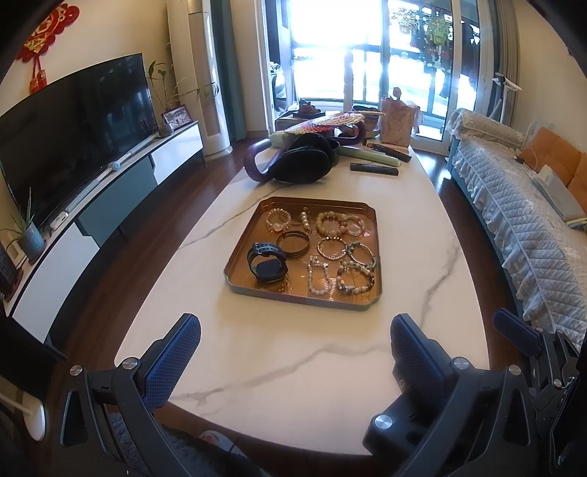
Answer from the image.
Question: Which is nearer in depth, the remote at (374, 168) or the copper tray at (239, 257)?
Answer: the copper tray

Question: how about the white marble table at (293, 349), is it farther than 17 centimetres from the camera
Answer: yep

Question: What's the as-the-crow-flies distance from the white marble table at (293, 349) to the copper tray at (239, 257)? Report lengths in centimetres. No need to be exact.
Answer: roughly 20 centimetres

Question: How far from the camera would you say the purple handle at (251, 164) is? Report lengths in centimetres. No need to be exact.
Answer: roughly 52 centimetres

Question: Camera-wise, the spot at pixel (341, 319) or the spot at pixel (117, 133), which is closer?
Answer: the spot at pixel (341, 319)

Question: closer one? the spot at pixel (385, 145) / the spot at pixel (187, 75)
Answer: the spot at pixel (385, 145)

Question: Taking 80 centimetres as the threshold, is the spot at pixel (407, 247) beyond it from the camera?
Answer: nope

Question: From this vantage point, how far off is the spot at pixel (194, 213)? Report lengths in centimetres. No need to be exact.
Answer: roughly 124 centimetres

